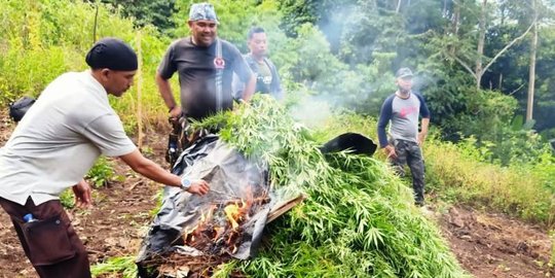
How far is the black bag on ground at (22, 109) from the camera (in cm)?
313.5
